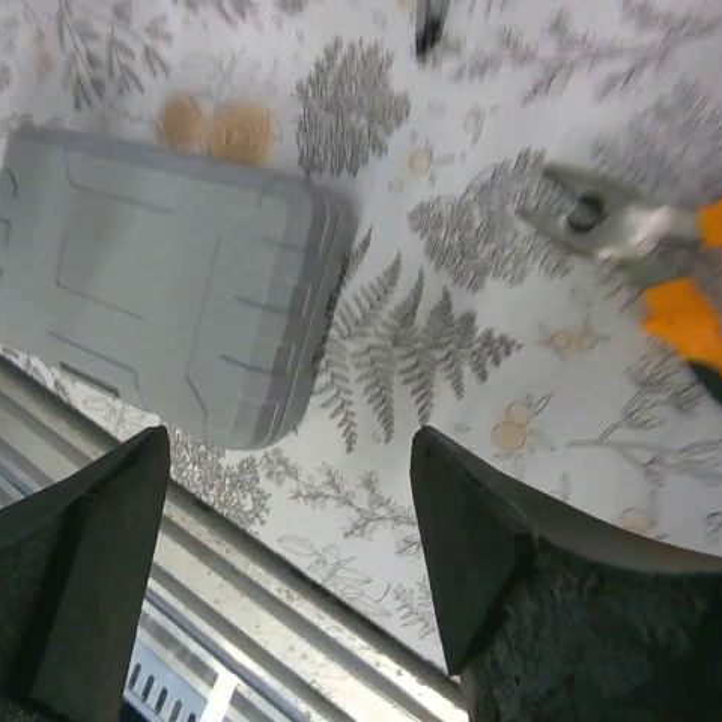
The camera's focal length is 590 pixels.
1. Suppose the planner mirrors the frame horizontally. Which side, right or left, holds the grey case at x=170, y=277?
right
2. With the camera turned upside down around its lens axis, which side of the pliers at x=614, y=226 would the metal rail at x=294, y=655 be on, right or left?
right
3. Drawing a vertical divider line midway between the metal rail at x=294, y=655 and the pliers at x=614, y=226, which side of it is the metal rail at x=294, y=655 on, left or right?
left
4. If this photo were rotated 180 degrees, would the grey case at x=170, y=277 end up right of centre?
yes
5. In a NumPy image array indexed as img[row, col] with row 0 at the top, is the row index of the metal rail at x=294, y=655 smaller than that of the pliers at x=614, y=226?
no
